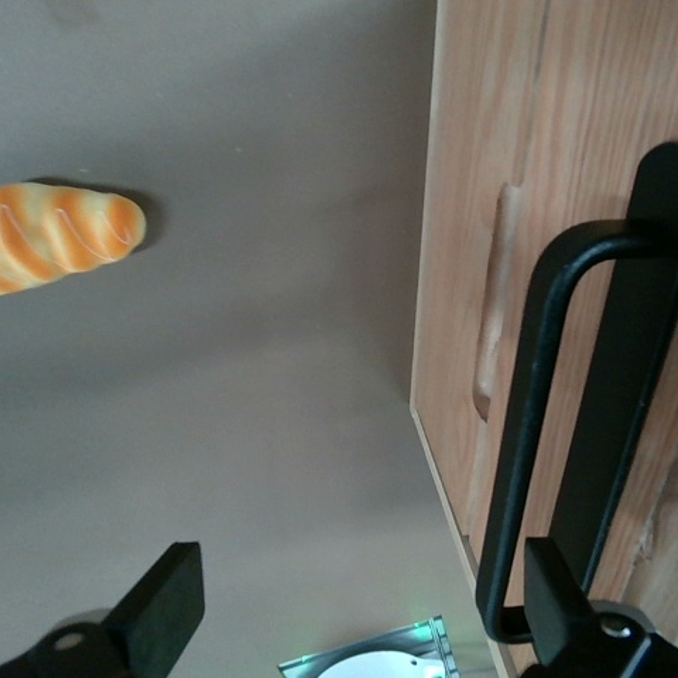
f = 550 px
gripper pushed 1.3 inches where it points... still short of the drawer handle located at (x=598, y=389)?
No.

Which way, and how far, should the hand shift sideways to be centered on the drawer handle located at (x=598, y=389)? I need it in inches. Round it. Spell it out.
Right three inches.

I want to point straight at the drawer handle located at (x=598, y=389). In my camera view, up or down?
Up.

